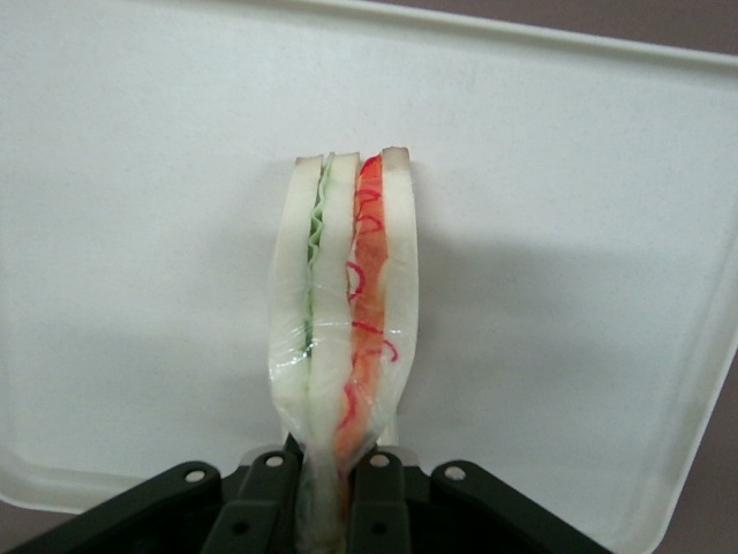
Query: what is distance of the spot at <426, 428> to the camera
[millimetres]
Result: 238
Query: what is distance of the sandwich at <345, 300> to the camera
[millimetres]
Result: 131
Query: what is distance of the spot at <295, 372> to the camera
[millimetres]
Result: 126
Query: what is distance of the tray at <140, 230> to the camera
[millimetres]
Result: 212
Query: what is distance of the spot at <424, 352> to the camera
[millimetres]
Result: 225
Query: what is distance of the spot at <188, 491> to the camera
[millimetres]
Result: 105
